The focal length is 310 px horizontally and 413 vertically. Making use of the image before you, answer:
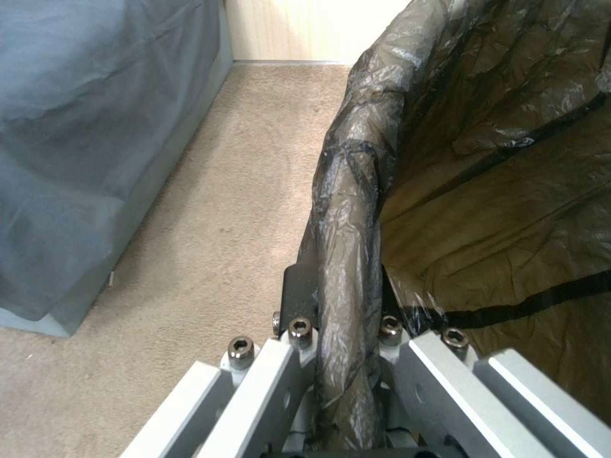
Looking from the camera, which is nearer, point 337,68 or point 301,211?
point 301,211

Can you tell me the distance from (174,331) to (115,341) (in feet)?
0.310

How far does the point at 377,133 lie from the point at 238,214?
21.06 inches

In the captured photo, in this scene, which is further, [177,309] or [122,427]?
[177,309]

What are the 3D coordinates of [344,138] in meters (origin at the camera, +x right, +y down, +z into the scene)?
(0.015, -0.028, 0.122)

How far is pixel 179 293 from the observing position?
0.538 m

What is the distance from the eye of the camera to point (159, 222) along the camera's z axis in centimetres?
64.0

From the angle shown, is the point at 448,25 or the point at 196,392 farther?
the point at 448,25

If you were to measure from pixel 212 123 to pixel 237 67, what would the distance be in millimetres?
229

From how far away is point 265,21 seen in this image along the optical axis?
93.4 centimetres

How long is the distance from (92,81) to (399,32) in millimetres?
443

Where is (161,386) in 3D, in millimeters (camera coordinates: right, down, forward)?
(-208, 168, 450)

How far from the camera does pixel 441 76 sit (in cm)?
15.9

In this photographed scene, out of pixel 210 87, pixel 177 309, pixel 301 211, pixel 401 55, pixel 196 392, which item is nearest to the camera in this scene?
pixel 196 392

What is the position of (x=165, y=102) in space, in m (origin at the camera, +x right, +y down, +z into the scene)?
(-0.263, -0.183, 0.585)

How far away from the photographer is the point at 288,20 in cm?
91.8

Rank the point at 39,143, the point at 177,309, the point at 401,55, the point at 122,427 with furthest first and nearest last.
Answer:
the point at 177,309, the point at 122,427, the point at 39,143, the point at 401,55

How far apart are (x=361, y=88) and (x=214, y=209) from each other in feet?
1.828

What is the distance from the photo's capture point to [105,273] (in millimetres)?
552

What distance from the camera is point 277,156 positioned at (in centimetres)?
72.2

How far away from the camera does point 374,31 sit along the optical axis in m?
0.895

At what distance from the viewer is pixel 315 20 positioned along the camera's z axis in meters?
0.904

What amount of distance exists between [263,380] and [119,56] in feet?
1.718
